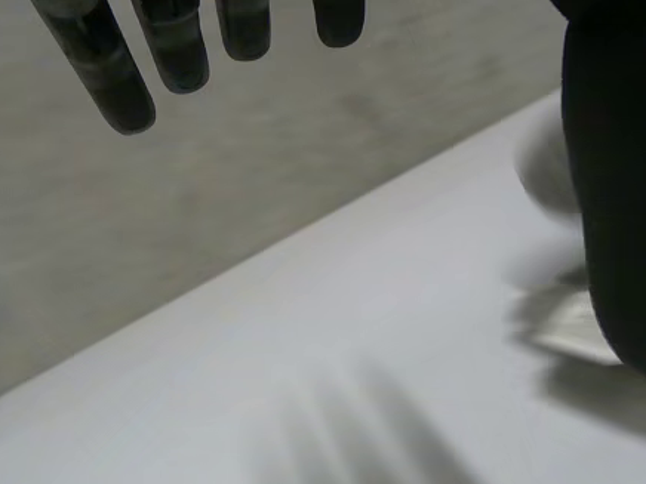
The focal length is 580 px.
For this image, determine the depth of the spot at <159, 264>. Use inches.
28.0 inches

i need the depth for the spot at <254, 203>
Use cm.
72.3 centimetres

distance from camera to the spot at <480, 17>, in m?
0.743 metres

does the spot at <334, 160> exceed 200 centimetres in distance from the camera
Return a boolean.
false

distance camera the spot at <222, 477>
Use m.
0.350 metres

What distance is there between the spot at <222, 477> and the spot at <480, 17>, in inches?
25.2 inches

